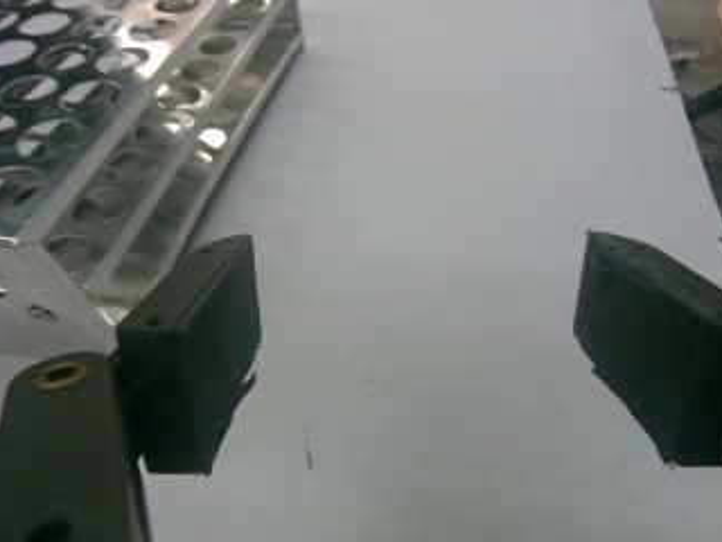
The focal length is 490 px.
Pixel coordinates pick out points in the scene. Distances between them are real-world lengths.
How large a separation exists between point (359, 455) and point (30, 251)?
114 mm

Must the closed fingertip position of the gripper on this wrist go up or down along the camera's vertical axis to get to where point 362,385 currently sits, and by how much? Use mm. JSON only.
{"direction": "down", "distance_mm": 35}

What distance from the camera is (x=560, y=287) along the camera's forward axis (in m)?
0.196

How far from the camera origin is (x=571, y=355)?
0.178 meters

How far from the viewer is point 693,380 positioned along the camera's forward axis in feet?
0.228

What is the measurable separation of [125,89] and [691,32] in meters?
2.059

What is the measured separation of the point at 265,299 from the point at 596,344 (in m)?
0.140

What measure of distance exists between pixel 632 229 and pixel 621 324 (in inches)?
5.92

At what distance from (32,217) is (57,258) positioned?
0.029 metres

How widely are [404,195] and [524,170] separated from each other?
0.063 m

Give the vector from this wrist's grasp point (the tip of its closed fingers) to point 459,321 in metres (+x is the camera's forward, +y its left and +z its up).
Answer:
(0.080, -0.025, -0.013)

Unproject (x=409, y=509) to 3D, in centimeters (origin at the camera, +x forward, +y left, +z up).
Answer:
(15.1, -1.5, -7.4)

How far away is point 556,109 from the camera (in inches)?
10.74

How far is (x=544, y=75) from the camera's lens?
0.966 ft

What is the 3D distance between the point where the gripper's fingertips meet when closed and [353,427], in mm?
75

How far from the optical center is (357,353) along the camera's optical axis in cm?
18.6

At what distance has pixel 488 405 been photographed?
0.170 meters

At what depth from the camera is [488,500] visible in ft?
0.495

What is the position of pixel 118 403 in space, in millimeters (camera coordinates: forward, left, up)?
(65, 31, -17)

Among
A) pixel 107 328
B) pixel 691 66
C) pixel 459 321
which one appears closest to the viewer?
pixel 107 328

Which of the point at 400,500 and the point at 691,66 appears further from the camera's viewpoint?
the point at 691,66

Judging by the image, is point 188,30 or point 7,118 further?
point 188,30

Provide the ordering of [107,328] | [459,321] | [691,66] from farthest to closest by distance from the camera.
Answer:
[691,66] > [459,321] > [107,328]

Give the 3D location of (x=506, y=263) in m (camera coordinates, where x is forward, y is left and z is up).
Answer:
(0.208, -0.062, 0.003)

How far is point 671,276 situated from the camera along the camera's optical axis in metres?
0.079

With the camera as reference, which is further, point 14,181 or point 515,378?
point 515,378

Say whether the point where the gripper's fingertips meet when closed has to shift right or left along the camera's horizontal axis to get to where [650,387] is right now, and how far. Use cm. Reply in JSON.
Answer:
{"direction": "right", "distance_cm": 3.4}
